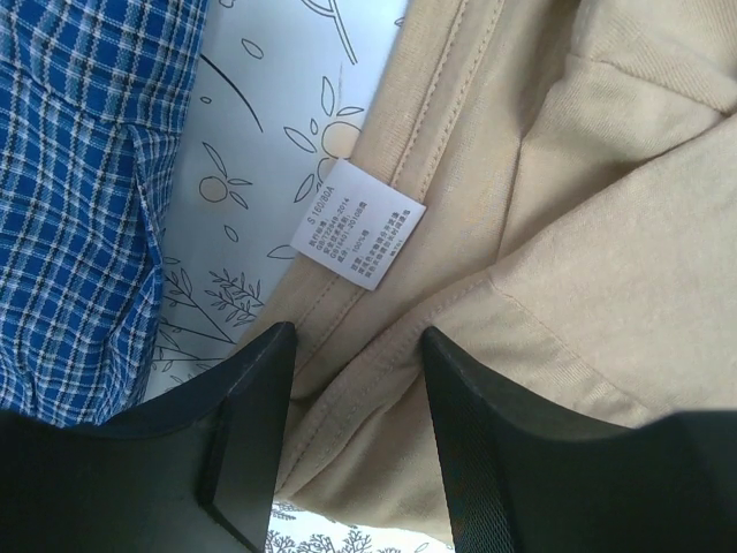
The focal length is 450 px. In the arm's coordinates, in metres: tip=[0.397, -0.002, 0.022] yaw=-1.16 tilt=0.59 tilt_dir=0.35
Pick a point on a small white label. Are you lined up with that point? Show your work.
Small white label: pixel (357, 225)
Going straight down, the gripper lands at: (355, 335)
Gap right in the picture ≈ 0.001 m
Gap up in the picture ≈ 0.037 m
Picture right, in the arm's axes = (cos(yaw), sin(yaw)) = (cos(-1.16), sin(-1.16)) = (0.399, -0.917)
Picture up, in the arm's axes = (-sin(yaw), cos(yaw)) = (0.917, 0.399)
Move = gap right * picture right + gap up * picture up = 0.001 * (0.399, -0.917) + 0.037 * (0.917, 0.399) = (0.034, 0.014) m
Target = tip + move = (0.397, -0.002) + (0.034, 0.014) = (0.431, 0.012) m
Distance to move = sqrt(0.034^2 + 0.014^2) = 0.037 m
Lined up (within 0.02 m)? 0.037 >= 0.02, so no
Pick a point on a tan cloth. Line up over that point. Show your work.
Tan cloth: pixel (561, 131)
Going straight down, the gripper lands at: (355, 335)
Gap right in the picture ≈ 0.056 m
Gap up in the picture ≈ 0.064 m
Picture right, in the arm's axes = (cos(yaw), sin(yaw)) = (cos(-1.16), sin(-1.16)) = (0.399, -0.917)
Picture up, in the arm's axes = (-sin(yaw), cos(yaw)) = (0.917, 0.399)
Move = gap right * picture right + gap up * picture up = 0.056 * (0.399, -0.917) + 0.064 * (0.917, 0.399) = (0.081, -0.026) m
Target = tip + move = (0.397, -0.002) + (0.081, -0.026) = (0.478, -0.028) m
Distance to move = sqrt(0.081^2 + (-0.026)^2) = 0.085 m
Lined up before the move (within 0.02 m)? 0.085 >= 0.02, so no
